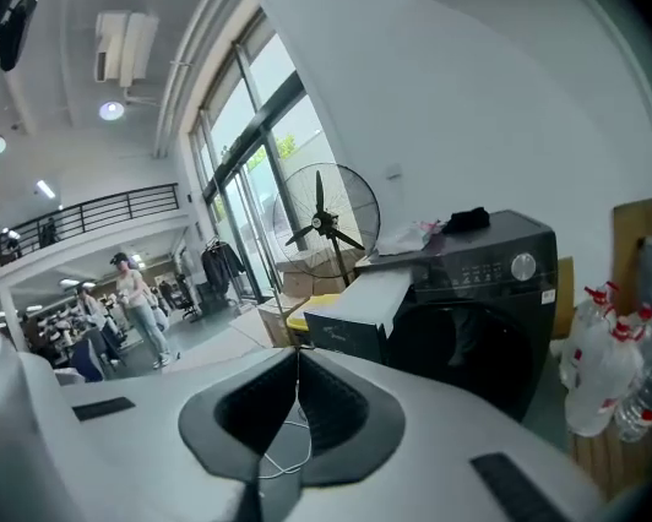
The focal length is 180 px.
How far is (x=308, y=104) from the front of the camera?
163.9cm

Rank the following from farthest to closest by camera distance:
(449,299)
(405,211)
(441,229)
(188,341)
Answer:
(188,341), (405,211), (441,229), (449,299)

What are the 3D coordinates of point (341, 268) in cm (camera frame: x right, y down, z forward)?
(11.2, 5.8, 134.9)

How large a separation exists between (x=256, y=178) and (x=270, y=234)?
34.81 inches

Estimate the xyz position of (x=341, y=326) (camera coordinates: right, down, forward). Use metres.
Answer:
(0.034, 0.137, 0.380)

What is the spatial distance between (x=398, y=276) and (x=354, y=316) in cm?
23.5

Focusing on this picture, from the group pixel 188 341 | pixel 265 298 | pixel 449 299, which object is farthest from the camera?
pixel 265 298

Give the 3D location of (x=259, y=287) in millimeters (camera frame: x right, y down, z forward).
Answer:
(-1271, 516, 3372)

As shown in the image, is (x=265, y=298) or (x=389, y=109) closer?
(x=389, y=109)

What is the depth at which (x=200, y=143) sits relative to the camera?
3.286 m

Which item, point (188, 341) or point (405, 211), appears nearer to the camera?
point (405, 211)

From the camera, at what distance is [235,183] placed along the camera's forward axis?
2.777 m

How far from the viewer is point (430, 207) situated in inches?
43.10

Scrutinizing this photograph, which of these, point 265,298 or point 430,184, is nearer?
point 430,184

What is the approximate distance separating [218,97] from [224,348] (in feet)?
14.515

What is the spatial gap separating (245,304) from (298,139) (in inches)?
121.42

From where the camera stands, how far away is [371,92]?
3.283ft

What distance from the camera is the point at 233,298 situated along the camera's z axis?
3.800m

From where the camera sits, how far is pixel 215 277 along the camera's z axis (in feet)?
9.800

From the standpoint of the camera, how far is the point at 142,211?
3163 mm

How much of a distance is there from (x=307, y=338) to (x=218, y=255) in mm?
2780

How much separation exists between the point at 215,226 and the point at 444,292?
443.5 cm

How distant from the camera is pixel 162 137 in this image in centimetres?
308.7
